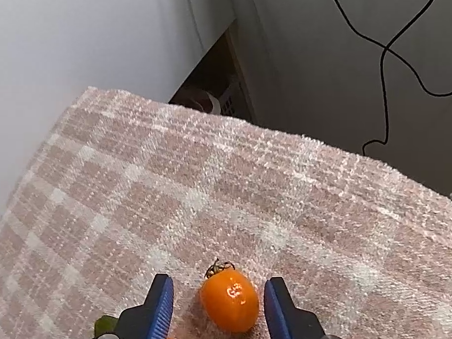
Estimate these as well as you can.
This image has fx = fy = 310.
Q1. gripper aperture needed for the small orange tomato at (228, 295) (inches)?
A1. roughly 1.2 in

